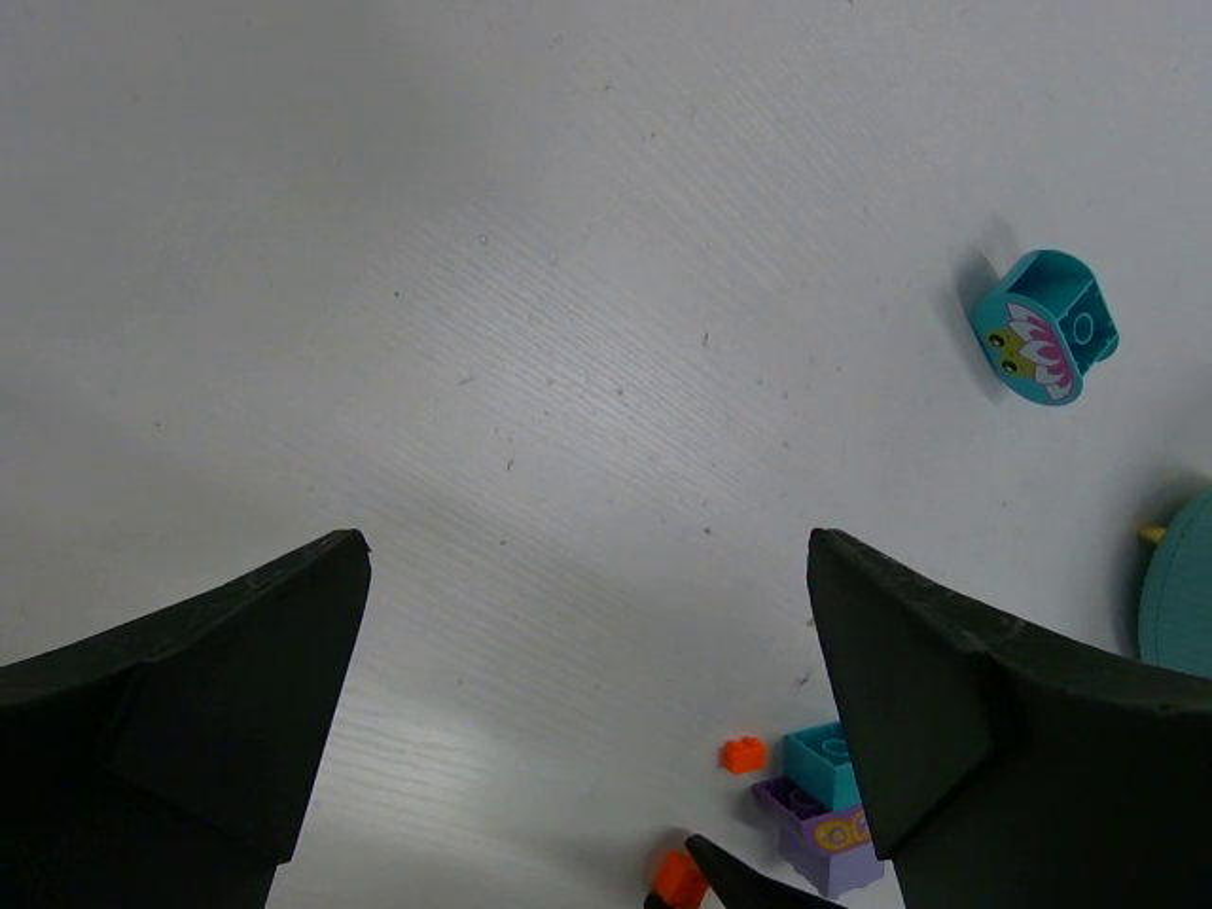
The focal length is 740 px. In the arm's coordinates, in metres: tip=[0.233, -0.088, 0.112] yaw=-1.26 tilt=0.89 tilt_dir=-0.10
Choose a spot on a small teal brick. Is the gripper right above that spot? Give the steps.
Small teal brick: pixel (819, 766)
Where the gripper would land: (453, 489)
Error right in the picture ≈ 0.143 m
Error up in the picture ≈ -0.121 m
Picture right, in the arm's axes = (cos(yaw), sin(yaw)) = (cos(-1.26), sin(-1.26)) = (0.306, -0.952)
Picture up, in the arm's axes = (-sin(yaw), cos(yaw)) = (0.952, 0.306)
Move = error right · picture right + error up · picture up = 0.143 · (0.306, -0.952) + (-0.121) · (0.952, 0.306) = (-0.071, -0.173) m
New position = tip + move = (0.233, -0.088) + (-0.071, -0.173) = (0.162, -0.261) m
Length of the move = √((-0.071)² + (-0.173)²) = 0.187 m
Lined up (within 0.02 m)? 0.187 ≥ 0.02, so no
